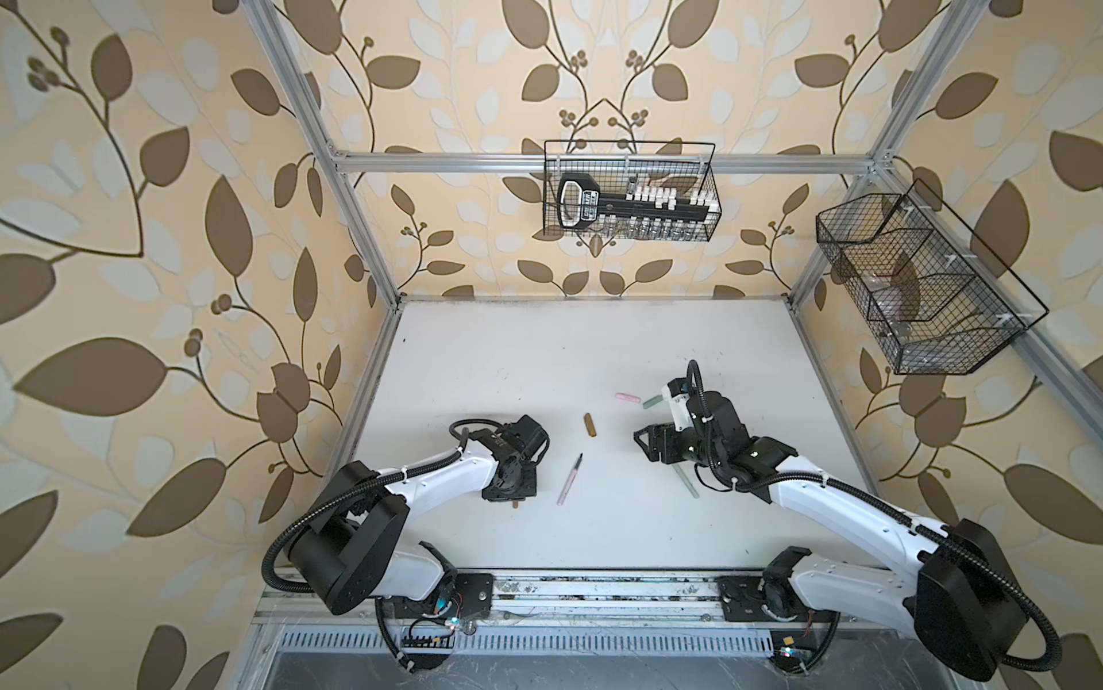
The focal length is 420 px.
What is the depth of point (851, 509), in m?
0.492
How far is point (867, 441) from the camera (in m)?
0.978
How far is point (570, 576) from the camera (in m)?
0.779
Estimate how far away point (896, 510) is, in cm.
46.4
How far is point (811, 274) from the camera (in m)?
1.164
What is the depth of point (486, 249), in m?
1.126
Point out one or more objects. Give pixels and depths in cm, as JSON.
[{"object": "brown pen cap", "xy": [591, 428], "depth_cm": 96.1}, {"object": "aluminium base rail", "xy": [534, 613], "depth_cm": 73.8}, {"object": "pink fountain pen", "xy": [569, 483], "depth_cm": 88.3}, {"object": "rear wire basket black", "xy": [596, 189], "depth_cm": 82.8}, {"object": "side wire basket black", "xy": [887, 250], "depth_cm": 87.0}, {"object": "black socket holder tool", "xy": [638, 212], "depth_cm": 85.5}]
